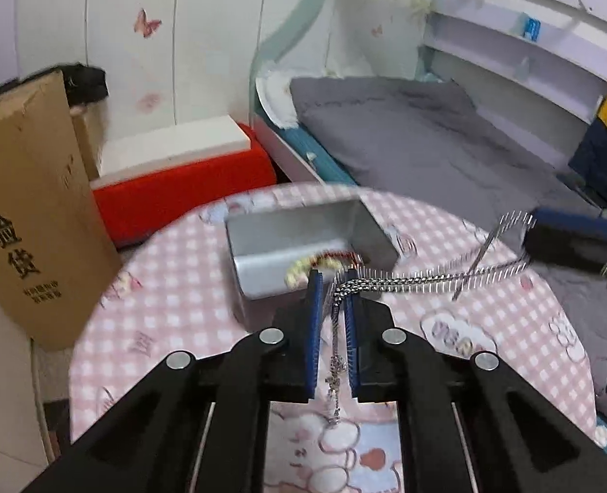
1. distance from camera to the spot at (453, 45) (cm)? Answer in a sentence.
Its depth is about 135.1cm.
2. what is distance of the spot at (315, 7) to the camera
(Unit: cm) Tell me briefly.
About 107.8cm from the camera.
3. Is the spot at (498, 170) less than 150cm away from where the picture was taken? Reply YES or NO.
YES
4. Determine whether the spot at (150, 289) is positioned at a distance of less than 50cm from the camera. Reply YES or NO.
YES
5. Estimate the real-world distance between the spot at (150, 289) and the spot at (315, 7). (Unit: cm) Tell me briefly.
Estimated: 141.0cm.
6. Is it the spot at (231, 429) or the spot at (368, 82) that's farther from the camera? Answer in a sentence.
The spot at (368, 82) is further.
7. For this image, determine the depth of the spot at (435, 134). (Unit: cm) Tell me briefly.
Somewhere near 106.2cm.
